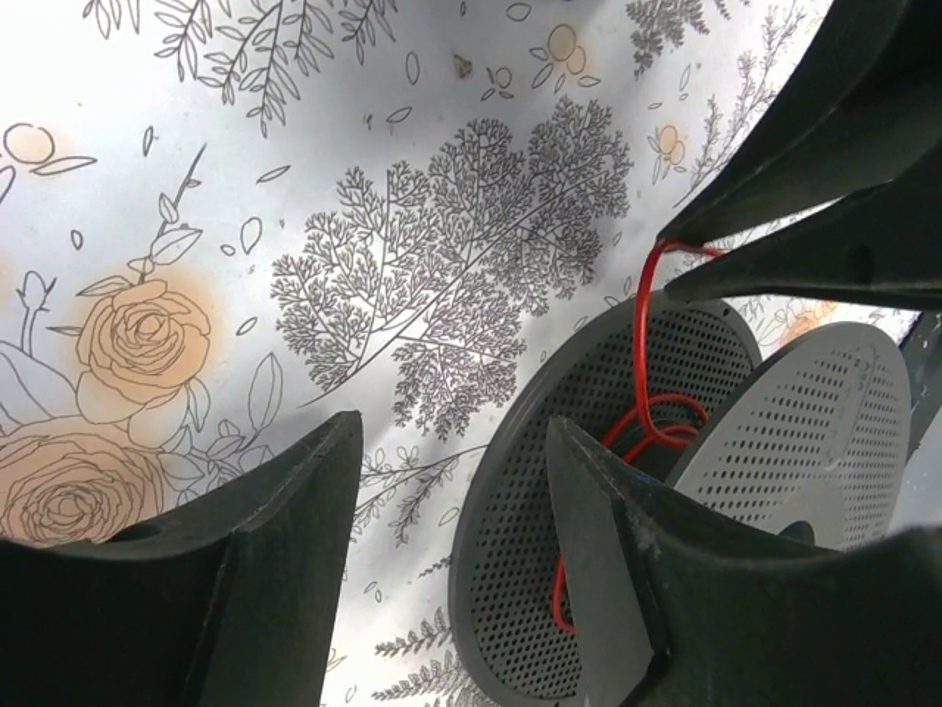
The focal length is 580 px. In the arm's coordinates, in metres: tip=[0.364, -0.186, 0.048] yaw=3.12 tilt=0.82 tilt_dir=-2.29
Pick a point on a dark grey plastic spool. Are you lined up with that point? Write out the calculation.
Dark grey plastic spool: at (515, 651)
Where the gripper would land if lowered vertically: (400, 397)
Gap right in the image ≈ 0.049 m
Gap up in the image ≈ -0.119 m
Image right, in the arm's axes = (cos(yaw), sin(yaw)) = (cos(3.12), sin(3.12)) = (-1.000, 0.022)
Image up, in the arm's axes = (-sin(yaw), cos(yaw)) = (-0.022, -1.000)
Move = gap right * image right + gap up * image up = 0.049 * (-1.000, 0.022) + (-0.119) * (-0.022, -1.000) = (-0.046, 0.120) m
Goal = tip + move = (0.364, -0.186) + (-0.046, 0.120) = (0.318, -0.066) m
Distance to move = sqrt((-0.046)^2 + 0.120^2) = 0.129 m
Lined up (within 0.02 m)? 0.129 >= 0.02, so no
